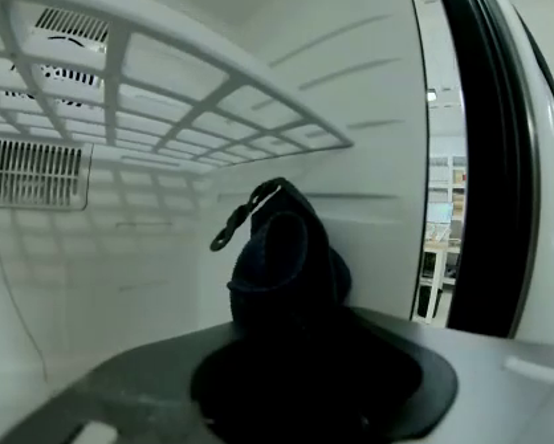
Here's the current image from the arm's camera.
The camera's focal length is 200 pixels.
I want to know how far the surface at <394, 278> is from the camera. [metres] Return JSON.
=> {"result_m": 0.087}
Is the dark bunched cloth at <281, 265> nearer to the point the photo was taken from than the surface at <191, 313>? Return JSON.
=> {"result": true}
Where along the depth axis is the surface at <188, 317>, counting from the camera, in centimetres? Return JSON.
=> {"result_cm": 21.8}
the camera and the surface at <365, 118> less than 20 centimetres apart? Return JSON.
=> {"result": true}
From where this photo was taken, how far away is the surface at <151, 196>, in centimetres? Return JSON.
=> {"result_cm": 18.6}
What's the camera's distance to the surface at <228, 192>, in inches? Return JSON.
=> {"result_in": 7.4}
